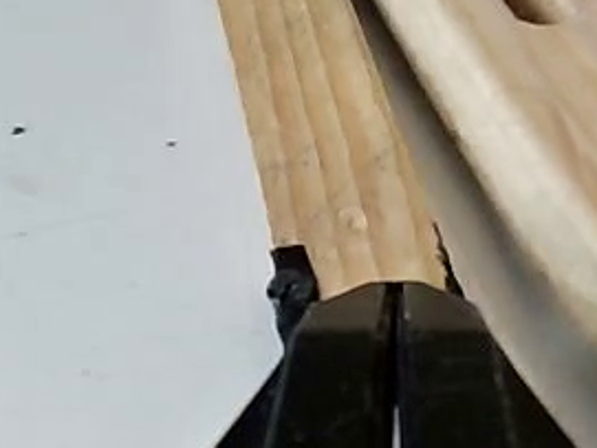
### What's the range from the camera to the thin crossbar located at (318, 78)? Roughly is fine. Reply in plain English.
Estimated at 12 cm.

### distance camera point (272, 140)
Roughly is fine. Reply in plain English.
11 cm from the camera.

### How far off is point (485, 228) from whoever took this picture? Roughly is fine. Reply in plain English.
Maybe 11 cm.

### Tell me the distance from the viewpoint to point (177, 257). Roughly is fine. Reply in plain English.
Close to 11 cm.

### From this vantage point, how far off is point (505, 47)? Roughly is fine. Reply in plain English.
It's roughly 10 cm from the lens.

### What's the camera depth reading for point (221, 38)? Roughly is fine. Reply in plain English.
14 cm.

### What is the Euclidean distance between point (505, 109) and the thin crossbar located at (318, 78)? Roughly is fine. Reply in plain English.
3 cm or so.

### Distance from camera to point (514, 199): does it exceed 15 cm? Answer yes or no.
no

